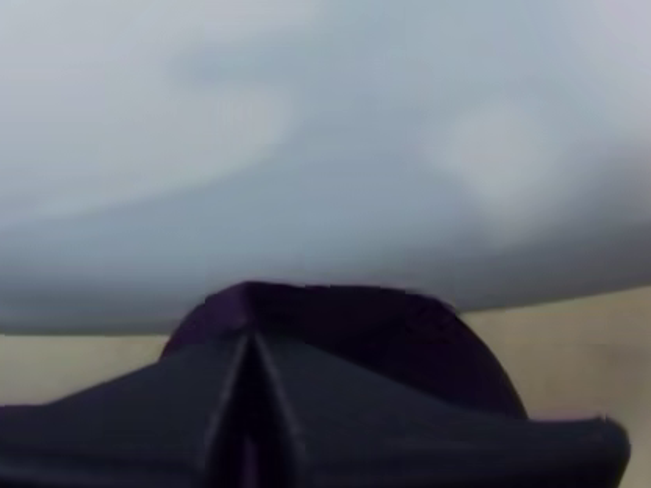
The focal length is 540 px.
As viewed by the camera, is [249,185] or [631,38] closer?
[631,38]

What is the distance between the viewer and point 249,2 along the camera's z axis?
189 millimetres

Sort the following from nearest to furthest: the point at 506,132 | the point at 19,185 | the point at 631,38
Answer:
the point at 631,38 → the point at 506,132 → the point at 19,185

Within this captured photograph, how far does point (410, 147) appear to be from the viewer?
0.858ft

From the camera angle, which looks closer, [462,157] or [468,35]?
[468,35]

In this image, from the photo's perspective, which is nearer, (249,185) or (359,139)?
(359,139)

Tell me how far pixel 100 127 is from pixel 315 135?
0.106m

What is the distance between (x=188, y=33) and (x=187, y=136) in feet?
0.206

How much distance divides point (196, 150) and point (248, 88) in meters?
0.050

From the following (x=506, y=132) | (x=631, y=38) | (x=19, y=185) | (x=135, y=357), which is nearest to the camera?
(x=631, y=38)

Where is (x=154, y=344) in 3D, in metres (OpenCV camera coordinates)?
(-0.117, 0.072, 0.357)

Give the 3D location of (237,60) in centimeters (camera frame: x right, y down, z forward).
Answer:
(-3.6, -7.7, 21.3)

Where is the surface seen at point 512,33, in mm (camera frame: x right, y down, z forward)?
(80, -85, 202)

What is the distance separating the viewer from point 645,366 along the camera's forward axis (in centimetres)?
26.1

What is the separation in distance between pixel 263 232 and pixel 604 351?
21.5 centimetres

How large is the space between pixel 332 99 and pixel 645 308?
219 mm

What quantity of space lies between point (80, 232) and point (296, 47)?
198 millimetres

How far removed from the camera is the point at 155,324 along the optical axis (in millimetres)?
429

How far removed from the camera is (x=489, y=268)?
0.358 metres

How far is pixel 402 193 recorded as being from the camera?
0.958 feet

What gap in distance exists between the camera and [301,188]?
0.943ft

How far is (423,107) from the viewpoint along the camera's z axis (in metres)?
0.238

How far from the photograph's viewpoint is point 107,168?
26.9cm
